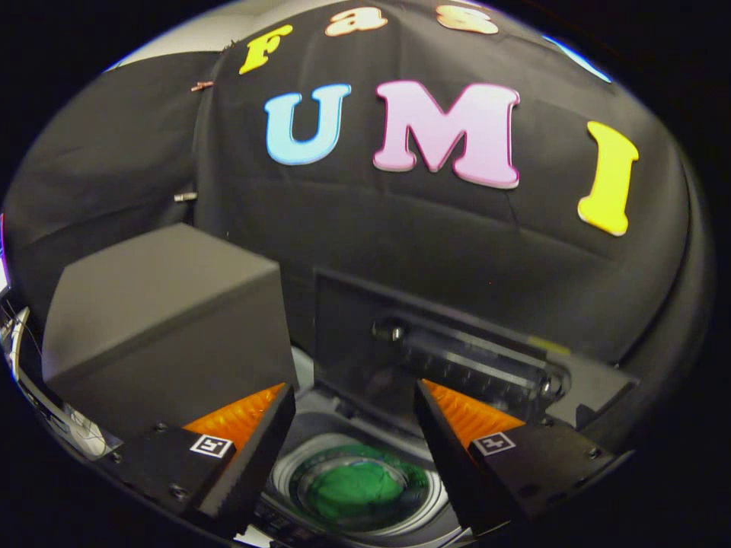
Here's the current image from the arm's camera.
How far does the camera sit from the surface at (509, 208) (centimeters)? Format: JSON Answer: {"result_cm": 51.8}
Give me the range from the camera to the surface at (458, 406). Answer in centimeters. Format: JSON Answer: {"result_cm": 10.1}
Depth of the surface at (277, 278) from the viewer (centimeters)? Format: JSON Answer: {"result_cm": 28.2}
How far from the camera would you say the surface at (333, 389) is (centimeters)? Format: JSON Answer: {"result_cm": 31.9}
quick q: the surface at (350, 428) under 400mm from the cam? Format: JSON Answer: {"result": true}
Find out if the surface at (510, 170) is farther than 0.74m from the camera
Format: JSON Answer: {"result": false}
